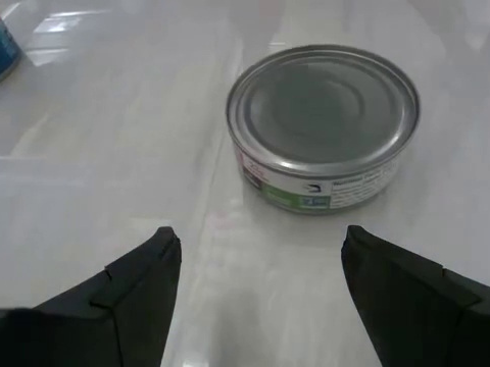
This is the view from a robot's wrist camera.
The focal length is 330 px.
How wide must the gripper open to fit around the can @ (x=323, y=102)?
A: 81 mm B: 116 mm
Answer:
A
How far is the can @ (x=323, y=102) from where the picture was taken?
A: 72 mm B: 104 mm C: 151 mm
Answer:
C
